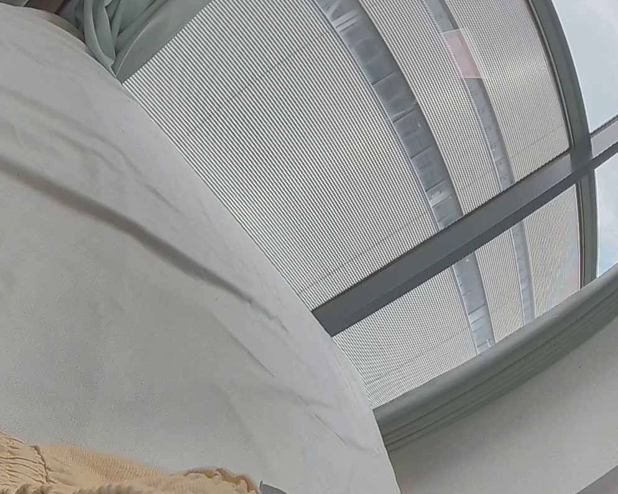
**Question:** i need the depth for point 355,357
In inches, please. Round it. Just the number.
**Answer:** 63

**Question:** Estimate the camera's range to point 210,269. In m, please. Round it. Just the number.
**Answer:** 0.60

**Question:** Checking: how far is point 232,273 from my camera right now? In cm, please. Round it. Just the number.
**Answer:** 72

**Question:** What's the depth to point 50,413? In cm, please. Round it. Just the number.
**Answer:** 16

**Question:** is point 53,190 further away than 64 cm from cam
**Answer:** no

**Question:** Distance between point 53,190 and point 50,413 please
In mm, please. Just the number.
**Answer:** 271

